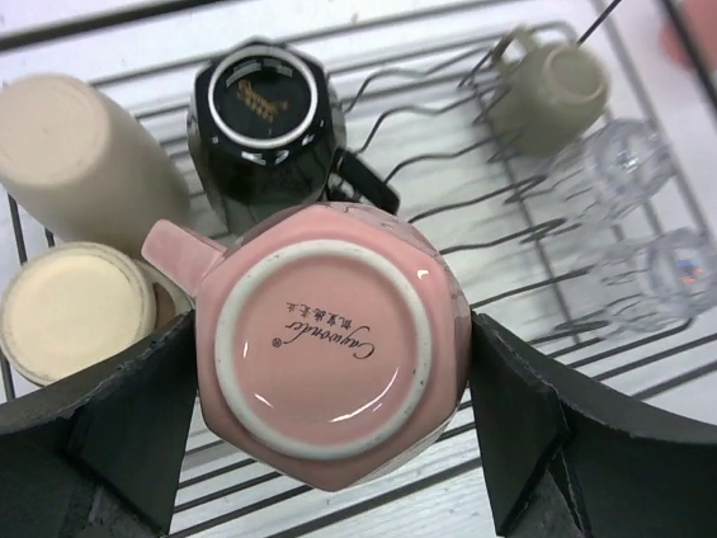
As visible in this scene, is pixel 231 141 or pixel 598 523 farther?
pixel 231 141

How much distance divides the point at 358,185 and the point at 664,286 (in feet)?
0.566

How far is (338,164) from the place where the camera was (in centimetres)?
24.4

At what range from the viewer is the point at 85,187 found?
211mm

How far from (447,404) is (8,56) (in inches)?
15.77

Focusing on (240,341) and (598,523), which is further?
(240,341)

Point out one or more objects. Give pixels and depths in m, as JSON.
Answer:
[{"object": "grey-olive cup", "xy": [556, 88], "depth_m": 0.302}, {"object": "black mug", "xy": [258, 119], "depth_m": 0.213}, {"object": "cream cup", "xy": [74, 310], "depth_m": 0.211}, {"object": "pale pink handled mug", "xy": [328, 341], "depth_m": 0.111}, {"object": "tan cup", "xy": [74, 151], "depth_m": 0.206}]

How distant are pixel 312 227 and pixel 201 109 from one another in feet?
0.410

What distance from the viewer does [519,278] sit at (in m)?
0.353

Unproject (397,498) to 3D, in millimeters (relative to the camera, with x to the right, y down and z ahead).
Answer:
(25, 146, 313)

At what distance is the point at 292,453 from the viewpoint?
10.4cm

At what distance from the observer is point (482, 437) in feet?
0.444

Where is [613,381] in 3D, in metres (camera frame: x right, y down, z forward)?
(0.180, 0.079, 0.346)

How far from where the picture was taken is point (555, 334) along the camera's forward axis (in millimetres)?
347

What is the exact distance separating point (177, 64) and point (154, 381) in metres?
0.311

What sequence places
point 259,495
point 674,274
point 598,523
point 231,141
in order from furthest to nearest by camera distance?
point 259,495, point 674,274, point 231,141, point 598,523

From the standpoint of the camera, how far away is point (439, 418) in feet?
0.362

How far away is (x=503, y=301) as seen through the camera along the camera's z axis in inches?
13.71
